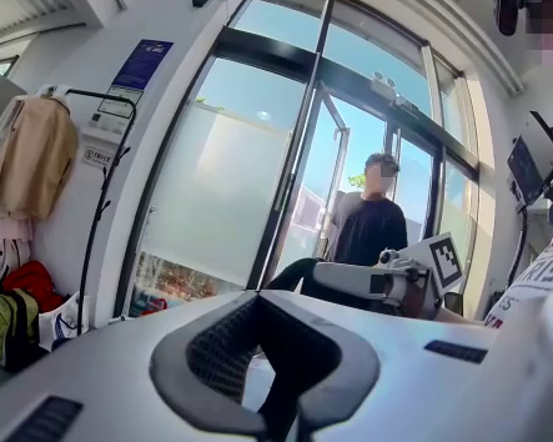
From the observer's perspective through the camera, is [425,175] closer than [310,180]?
No

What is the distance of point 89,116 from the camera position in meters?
0.797

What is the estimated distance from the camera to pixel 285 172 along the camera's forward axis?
131.6cm

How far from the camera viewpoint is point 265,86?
4.607 ft

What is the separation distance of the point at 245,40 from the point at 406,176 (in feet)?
6.369

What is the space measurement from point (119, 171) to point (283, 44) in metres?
1.714

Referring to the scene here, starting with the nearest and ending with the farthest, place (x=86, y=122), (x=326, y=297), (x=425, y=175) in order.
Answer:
(x=326, y=297) < (x=86, y=122) < (x=425, y=175)

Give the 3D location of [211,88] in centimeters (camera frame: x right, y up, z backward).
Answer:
(-53.9, 113.5, -131.4)

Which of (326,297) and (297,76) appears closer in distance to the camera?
(326,297)

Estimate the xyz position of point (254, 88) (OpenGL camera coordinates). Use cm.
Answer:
(-17.5, 114.9, -138.6)

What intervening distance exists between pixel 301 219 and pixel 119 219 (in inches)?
49.81

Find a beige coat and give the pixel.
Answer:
(25,156)

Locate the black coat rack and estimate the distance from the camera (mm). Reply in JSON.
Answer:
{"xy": [101, 200], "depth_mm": 699}

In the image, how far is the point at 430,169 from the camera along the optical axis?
1675 mm

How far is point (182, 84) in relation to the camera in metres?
1.078

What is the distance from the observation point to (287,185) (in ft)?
4.405

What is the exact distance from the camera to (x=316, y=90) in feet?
4.565

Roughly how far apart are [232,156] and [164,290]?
1.304m

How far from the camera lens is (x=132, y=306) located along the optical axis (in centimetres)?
138.9
